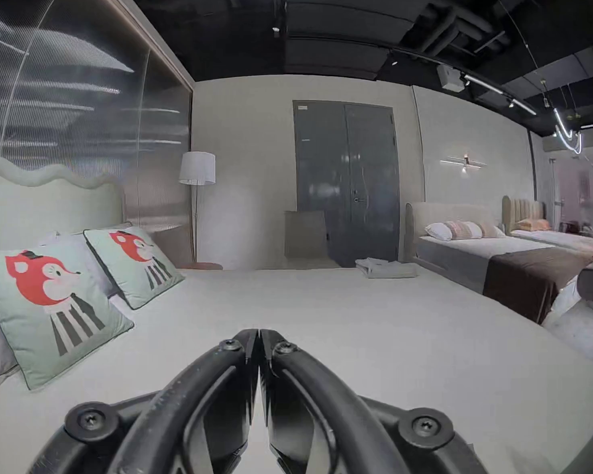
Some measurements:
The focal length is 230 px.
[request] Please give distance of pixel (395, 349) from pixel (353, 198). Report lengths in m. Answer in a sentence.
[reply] Measured in 3D, the distance from pixel (395, 349) to pixel (353, 198) is 2.61 meters.
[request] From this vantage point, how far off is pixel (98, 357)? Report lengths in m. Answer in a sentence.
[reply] The z-distance from the camera to pixel (98, 357) is 0.39 meters.
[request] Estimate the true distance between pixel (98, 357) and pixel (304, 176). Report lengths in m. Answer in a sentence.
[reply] The real-world distance between pixel (98, 357) and pixel (304, 176) is approximately 2.78 meters.
